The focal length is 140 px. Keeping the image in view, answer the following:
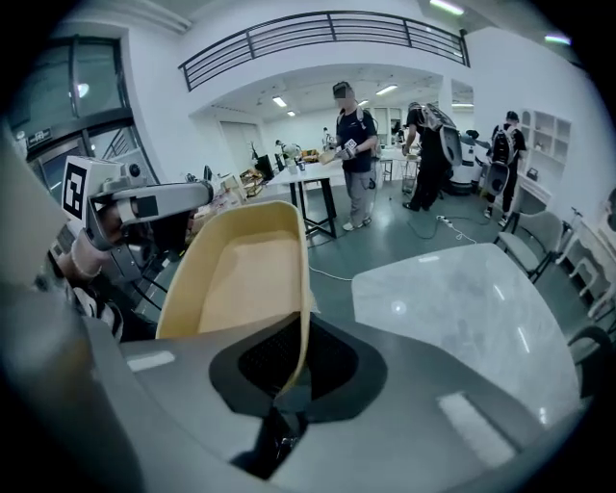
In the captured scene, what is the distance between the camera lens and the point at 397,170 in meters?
2.755

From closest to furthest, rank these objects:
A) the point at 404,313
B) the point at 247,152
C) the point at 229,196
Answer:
the point at 404,313 → the point at 229,196 → the point at 247,152

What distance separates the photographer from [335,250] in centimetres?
146.4

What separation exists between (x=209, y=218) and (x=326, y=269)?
1857mm

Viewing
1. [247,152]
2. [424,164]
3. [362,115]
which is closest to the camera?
[362,115]

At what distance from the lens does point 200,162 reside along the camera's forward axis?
245.3 cm

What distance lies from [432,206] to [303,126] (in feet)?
18.184

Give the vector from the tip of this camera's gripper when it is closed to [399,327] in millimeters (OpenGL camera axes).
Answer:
(204, -125, -139)

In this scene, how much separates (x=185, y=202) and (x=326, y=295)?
1133 millimetres

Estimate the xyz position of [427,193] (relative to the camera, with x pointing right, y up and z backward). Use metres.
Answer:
(1.551, 0.623, -1.466)

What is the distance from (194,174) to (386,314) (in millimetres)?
3465

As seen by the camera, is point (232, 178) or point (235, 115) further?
point (235, 115)

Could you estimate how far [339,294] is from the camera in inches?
43.00

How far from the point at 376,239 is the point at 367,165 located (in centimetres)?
75.8

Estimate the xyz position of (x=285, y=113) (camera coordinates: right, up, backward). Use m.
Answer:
(-0.764, 5.090, -4.599)

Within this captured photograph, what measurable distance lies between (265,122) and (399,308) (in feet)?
22.809

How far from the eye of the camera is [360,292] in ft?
1.090

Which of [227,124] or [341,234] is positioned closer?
[341,234]

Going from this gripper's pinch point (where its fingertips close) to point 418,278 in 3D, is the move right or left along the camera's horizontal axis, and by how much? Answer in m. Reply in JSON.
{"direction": "right", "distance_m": 0.301}

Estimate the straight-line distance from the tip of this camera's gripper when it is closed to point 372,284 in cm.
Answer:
29.7

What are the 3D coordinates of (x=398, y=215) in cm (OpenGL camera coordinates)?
(123.9, 35.9, -170.9)

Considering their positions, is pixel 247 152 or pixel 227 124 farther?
pixel 247 152

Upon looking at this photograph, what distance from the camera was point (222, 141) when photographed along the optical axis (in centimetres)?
307.6

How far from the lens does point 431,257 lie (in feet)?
1.150

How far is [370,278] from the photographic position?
1.161 feet

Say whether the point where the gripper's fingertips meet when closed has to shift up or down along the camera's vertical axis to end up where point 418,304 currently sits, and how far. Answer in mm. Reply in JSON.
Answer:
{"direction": "down", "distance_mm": 90}

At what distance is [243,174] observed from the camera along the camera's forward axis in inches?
166.38
